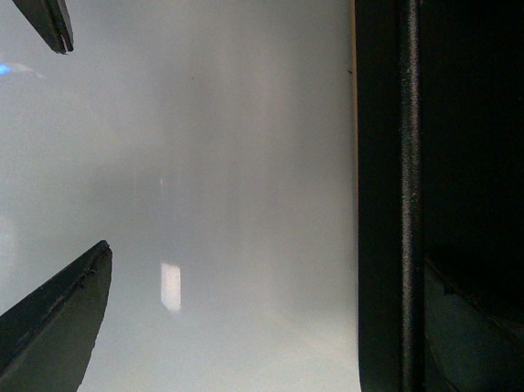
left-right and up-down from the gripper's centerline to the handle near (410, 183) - 27 mm to the right; 34 mm up.
